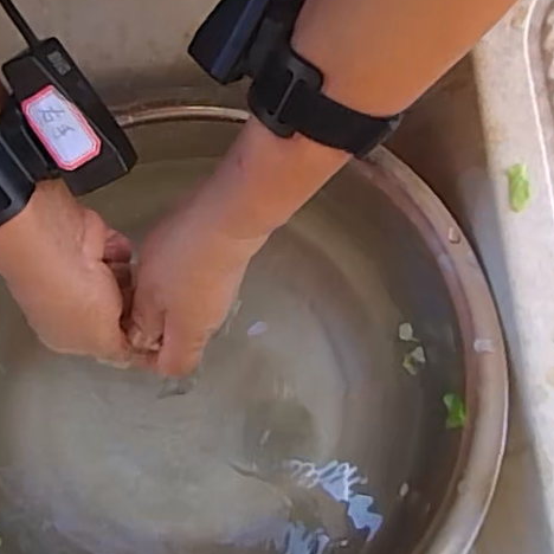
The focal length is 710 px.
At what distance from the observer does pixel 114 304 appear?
0.383m

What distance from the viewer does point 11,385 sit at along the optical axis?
1.432 feet

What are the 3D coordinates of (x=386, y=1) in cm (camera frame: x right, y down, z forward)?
(4.0, -10.3, 26.0)

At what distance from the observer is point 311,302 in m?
0.472

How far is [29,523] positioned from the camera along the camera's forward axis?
0.401 meters

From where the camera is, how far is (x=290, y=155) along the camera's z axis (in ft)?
1.020

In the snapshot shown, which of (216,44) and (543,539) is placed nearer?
(216,44)

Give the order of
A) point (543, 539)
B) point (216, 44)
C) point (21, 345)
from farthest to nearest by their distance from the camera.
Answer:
point (21, 345), point (543, 539), point (216, 44)

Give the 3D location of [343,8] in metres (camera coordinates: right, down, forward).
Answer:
(0.026, -0.106, 0.275)

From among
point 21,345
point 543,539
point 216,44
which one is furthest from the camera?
point 21,345

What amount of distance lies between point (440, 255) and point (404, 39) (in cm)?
17.7

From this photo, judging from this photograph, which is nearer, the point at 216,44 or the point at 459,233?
the point at 216,44

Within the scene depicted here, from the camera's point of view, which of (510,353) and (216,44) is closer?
(216,44)

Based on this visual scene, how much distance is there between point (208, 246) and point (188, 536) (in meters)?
0.165

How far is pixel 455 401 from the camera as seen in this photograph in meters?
0.392

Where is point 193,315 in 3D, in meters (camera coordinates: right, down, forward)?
(-0.045, 0.020, 0.379)

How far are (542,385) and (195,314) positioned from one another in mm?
181

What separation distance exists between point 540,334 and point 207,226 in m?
0.179

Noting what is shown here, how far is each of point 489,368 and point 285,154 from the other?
0.542ft

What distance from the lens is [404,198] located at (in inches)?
17.02

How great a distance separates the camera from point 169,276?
0.365 metres

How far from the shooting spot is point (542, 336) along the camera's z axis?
37.9cm

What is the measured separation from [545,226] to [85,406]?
282 millimetres
